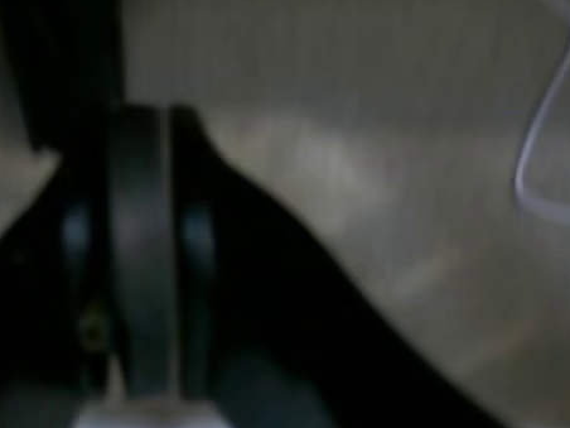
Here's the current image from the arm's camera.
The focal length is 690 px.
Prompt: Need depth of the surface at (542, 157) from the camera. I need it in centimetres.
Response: Approximately 83.9 cm.

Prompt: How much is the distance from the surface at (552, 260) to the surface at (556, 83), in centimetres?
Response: Approximately 26.8 cm.

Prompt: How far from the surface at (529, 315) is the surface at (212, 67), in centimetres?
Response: Approximately 57.7 cm.

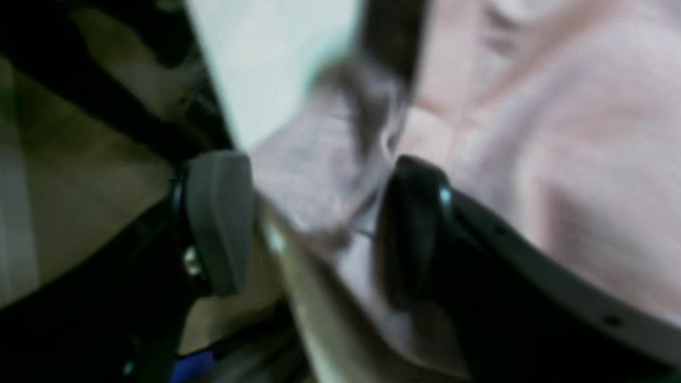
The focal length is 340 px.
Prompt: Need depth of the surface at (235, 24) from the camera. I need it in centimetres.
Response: Approximately 19.7 cm.

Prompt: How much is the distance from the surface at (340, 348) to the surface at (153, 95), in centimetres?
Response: Approximately 122.4 cm.

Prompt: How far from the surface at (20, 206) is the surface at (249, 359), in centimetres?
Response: Approximately 133.9 cm.

